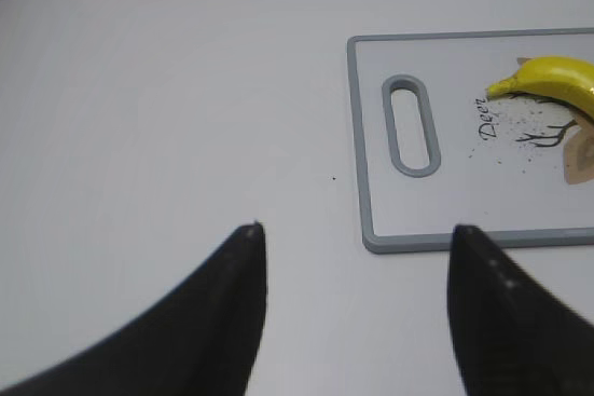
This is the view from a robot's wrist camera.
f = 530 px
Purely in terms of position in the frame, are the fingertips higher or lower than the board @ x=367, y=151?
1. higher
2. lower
2. lower

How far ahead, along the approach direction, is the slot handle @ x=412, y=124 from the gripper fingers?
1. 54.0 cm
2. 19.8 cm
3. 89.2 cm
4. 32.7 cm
4. 32.7 cm

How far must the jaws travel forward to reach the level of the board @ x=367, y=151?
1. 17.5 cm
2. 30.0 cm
2. 30.0 cm

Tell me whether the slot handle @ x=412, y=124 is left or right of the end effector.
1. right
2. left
1. right

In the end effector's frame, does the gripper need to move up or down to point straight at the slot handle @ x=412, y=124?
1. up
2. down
2. down

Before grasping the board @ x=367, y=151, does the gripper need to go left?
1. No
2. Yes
1. No

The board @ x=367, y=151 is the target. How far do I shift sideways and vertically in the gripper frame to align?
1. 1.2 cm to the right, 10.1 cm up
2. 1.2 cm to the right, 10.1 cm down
2. 1.2 cm to the right, 10.1 cm down

